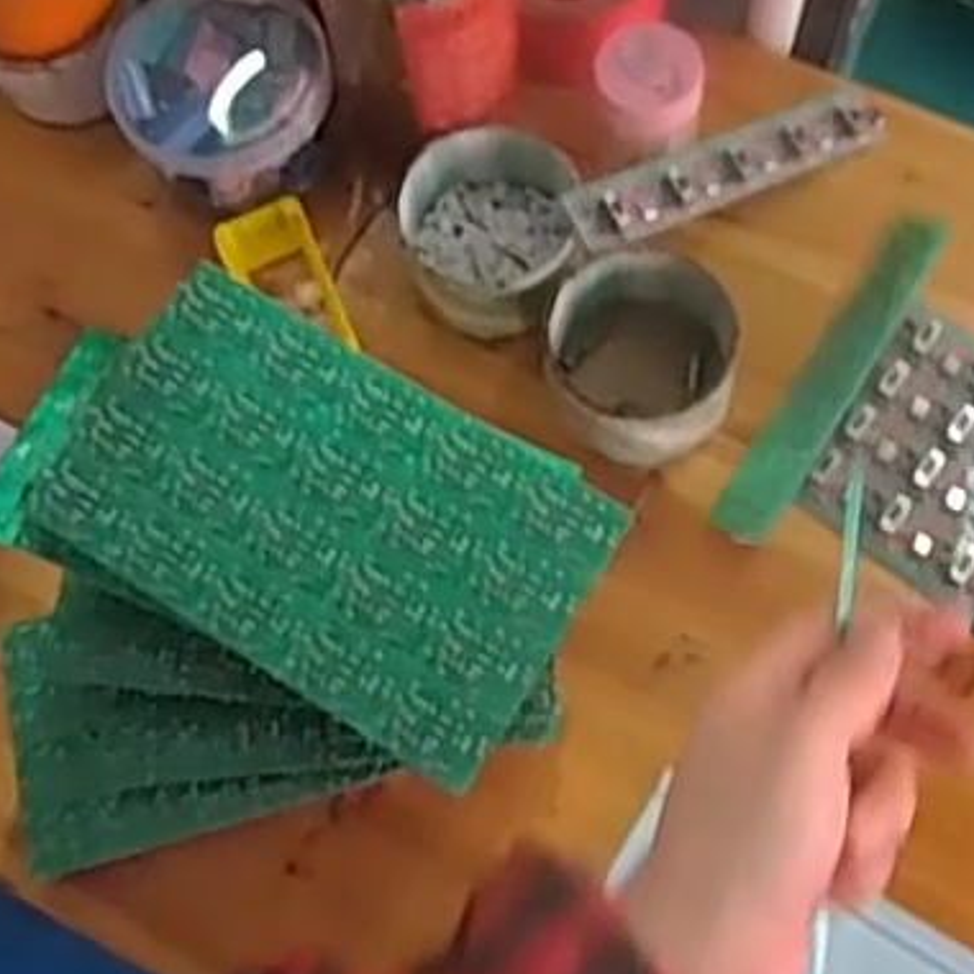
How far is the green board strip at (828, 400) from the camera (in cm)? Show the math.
Edge pixels: (933, 220), (731, 539)
Physical span ≈ 16.5 cm
Span in pixels = √((933 - 731)² + (539 - 220)²) = 378 px
Focal length ≈ 1450 px
Depth = focal length · physical span / span in pixels = 1450 · 16.5 / 378 = 63.3 cm
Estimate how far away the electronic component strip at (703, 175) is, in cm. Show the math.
Edge pixels: (572, 229), (879, 111)
Physical span ≈ 14.9 cm
Span in pixels = √((879 - 572)² + (229 - 111)²) = 329 px
Depth = focal length · physical span / span in pixels = 1450 · 14.9 / 329 = 65.7 cm
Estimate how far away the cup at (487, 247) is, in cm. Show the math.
Edge pixels: (487, 126), (487, 341)
Physical span ≈ 9.6 cm
Span in pixels = 341 - 126 = 215 px
Depth = focal length · physical span / span in pixels = 1450 · 9.6 / 215 = 64.7 cm
